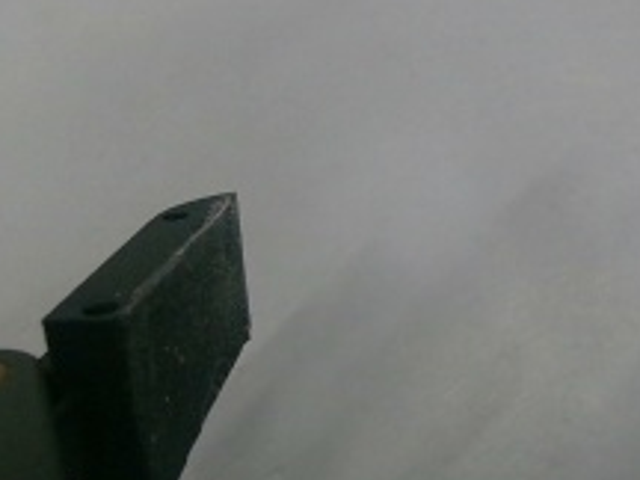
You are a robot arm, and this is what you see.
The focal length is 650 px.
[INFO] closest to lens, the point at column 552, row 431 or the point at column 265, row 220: point at column 552, row 431
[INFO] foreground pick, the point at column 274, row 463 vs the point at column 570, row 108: point at column 274, row 463
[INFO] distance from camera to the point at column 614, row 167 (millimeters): 140
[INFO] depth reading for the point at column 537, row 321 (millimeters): 129
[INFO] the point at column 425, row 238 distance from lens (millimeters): 139
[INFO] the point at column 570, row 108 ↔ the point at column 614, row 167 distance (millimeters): 18
